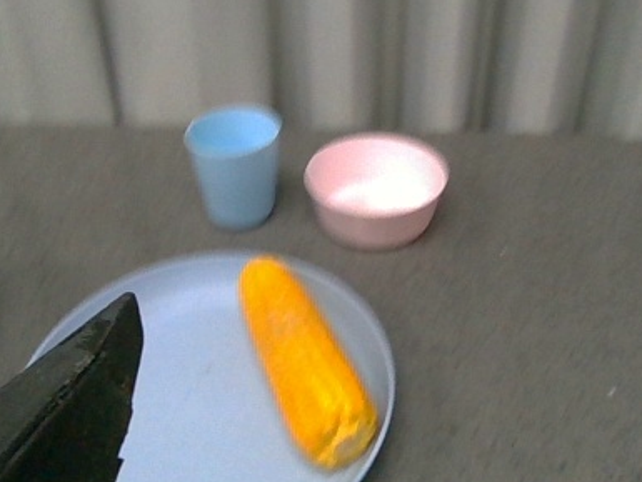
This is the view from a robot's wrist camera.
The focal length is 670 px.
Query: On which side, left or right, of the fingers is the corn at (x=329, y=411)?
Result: left
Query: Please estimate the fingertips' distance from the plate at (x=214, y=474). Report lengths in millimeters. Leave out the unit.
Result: 324
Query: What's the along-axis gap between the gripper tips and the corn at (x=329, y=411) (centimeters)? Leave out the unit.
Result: 16.6
